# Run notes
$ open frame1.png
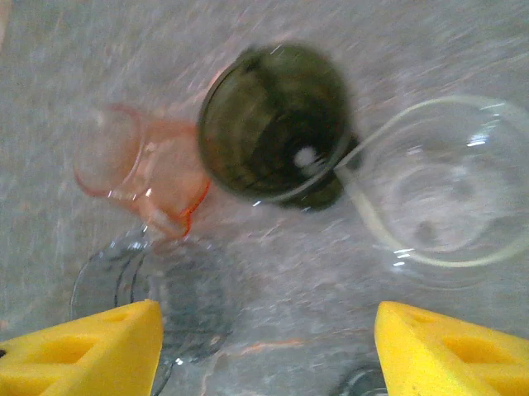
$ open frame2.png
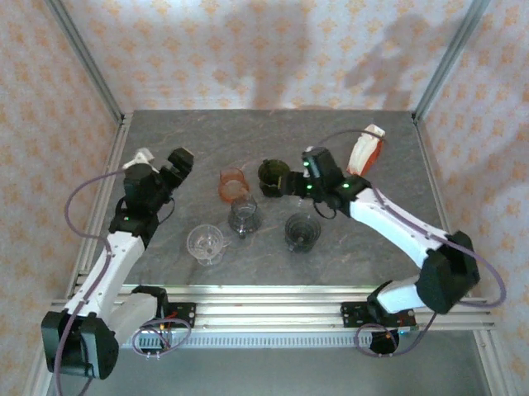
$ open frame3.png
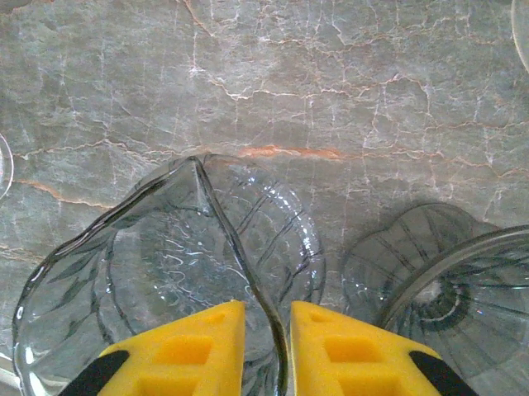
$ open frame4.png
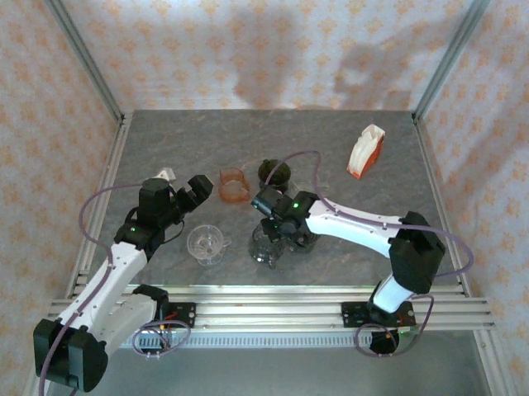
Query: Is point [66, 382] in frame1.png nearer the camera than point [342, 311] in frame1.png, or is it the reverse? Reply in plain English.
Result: Checking point [66, 382] in frame1.png against point [342, 311] in frame1.png, the one with less depth is point [66, 382] in frame1.png.
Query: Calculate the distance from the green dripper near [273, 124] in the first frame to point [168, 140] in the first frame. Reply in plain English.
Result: The 3D distance between the green dripper near [273, 124] in the first frame and point [168, 140] in the first frame comes to 0.14 m.
